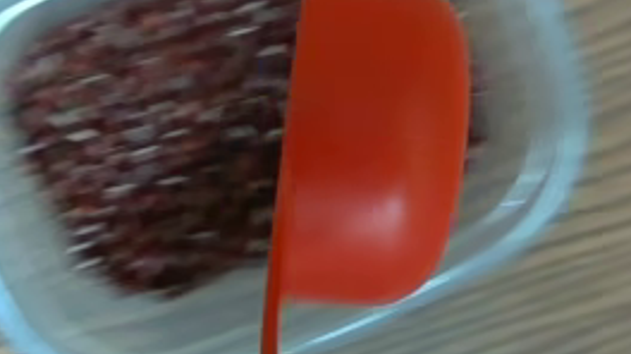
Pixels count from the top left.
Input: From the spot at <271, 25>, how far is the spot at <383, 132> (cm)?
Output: ~11.7 cm.
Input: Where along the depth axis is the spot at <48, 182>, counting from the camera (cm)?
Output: ~22.0 cm.
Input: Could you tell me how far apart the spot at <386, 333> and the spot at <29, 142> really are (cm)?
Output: ~14.1 cm.
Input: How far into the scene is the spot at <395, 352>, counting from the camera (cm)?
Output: ~28.3 cm.
